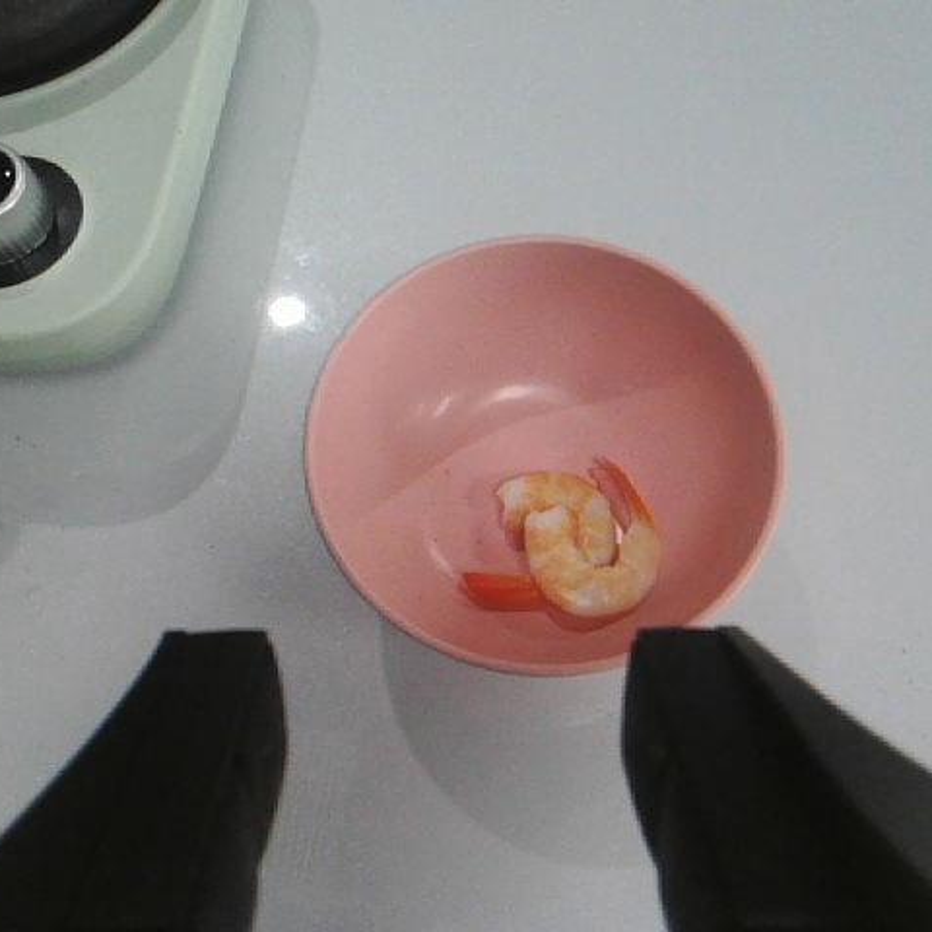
the pink bowl, width
Answer in inches. Return JSON. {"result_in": 5.2}
Could you tell me how far apart the pink bowl at (400, 389) and the shrimp at (577, 546) really are in inches? Return JSON. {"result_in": 3.0}
